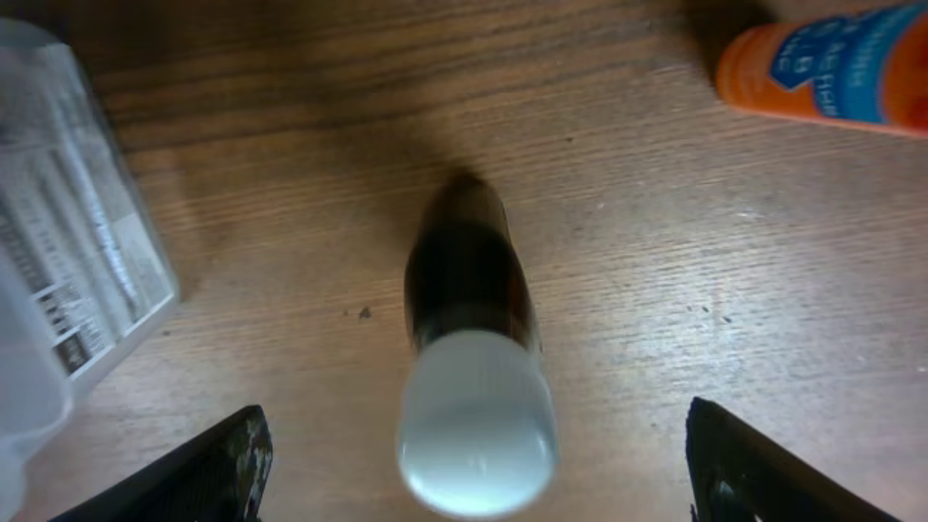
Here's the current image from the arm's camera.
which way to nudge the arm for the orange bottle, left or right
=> right
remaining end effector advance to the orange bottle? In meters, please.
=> ~0.046 m
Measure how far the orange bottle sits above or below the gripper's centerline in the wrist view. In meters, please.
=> up by 0.066 m
